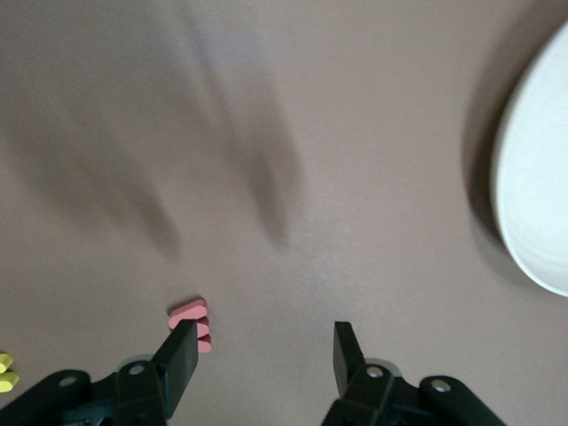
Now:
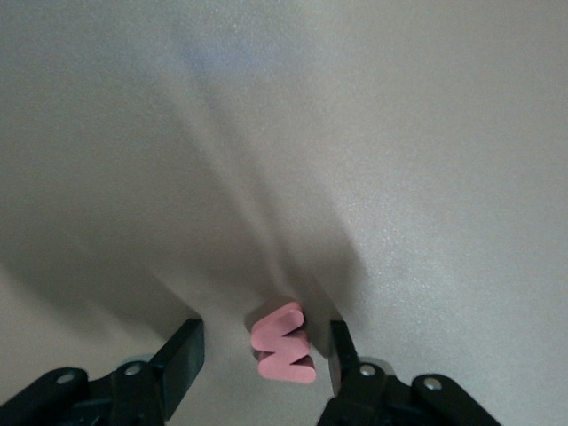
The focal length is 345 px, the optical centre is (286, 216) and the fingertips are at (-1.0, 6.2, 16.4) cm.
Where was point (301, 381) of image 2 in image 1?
[202, 351]
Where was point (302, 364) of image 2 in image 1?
[203, 340]
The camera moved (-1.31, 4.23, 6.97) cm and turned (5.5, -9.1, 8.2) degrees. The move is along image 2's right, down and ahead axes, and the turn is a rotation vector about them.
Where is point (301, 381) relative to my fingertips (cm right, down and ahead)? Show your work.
Same point in image 1: (202, 351)
Lens distortion: small, but there's too little parallax to triangulate reliably
Depth: about 14.8 cm
Right of the camera = (x - centre x) * depth / focal length = (301 - 286) * 14.8 / 345 = 0.6 cm
Down from the camera = (y - centre y) * depth / focal length = (381 - 216) * 14.8 / 345 = 7.1 cm
From the fingertips = (right, down, depth) - fingertips = (0.6, 7.1, 14.8) - (-1.0, 6.2, 16.4) = (1.6, 0.9, -1.6) cm
Is that point where the fingertips would close? yes
